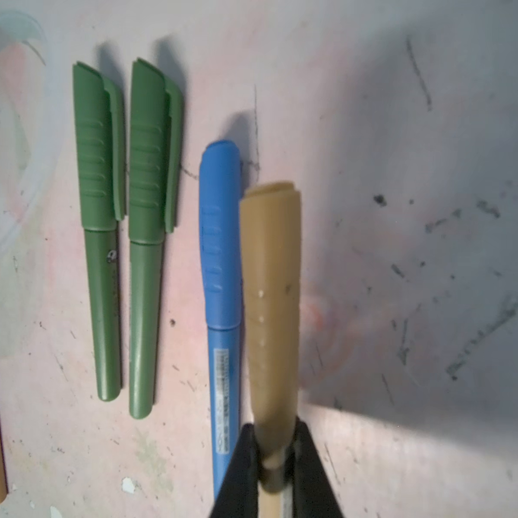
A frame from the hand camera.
The blue pen at 219,184 is how far from the camera, in inches? Tell me briefly.

Approximately 3.7 in.

Which way, and how far, should the hand shift sideways to be centered on the blue pen at 219,184, in inches? Answer in a sentence.

I'd say 0.6 in left.

How far from the tips of my gripper is the bare golden-brown pen at 274,362, in inches? Tell me briefly.

1.5 in, roughly.

